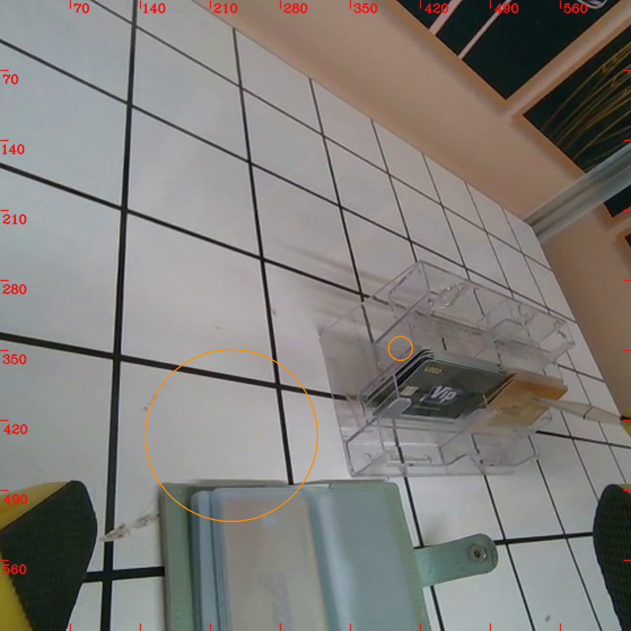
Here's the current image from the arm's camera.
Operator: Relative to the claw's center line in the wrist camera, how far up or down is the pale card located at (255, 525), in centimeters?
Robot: 12.8 cm down.
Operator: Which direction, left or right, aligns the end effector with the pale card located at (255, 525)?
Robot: Left.
